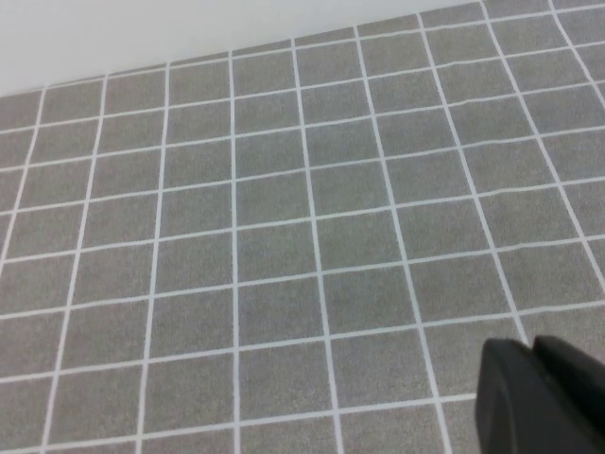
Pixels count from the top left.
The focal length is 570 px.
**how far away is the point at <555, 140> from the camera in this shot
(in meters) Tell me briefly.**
Seen from the camera, the point at <555, 140> lies at a depth of 0.379 m.

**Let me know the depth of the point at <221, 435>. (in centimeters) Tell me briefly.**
Measured from the camera, the point at <221, 435> is 28.8 cm away.

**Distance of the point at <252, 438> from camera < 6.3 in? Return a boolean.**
False

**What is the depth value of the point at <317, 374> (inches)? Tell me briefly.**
From the lens, the point at <317, 374> is about 11.9 in away.

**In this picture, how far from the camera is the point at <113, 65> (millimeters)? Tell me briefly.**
In this image, the depth of the point at <113, 65> is roughly 452 mm.

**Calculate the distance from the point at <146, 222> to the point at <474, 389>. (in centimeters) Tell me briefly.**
Straight-line distance, the point at <146, 222> to the point at <474, 389>: 22.2 cm.

